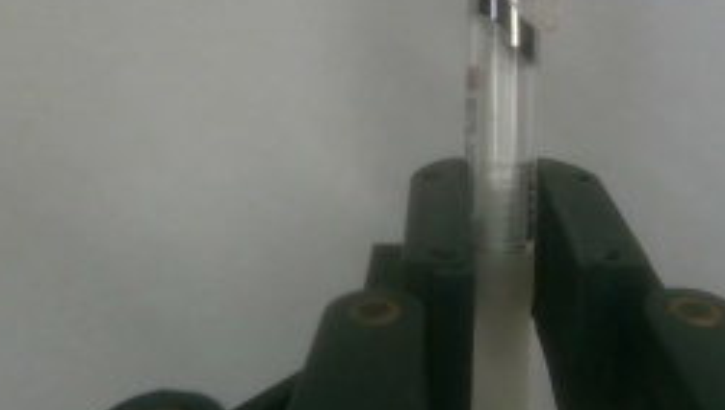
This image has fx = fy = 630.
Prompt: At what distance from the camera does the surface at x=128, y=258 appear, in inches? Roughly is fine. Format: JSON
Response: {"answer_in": 6}

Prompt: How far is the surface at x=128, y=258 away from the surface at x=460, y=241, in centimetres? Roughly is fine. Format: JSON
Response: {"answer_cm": 9}

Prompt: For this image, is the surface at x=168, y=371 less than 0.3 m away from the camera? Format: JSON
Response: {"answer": true}

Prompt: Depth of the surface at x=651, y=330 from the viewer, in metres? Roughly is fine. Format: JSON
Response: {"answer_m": 0.06}

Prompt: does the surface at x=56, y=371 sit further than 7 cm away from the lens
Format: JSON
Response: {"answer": true}

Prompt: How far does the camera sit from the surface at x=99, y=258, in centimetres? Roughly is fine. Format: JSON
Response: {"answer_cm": 14}

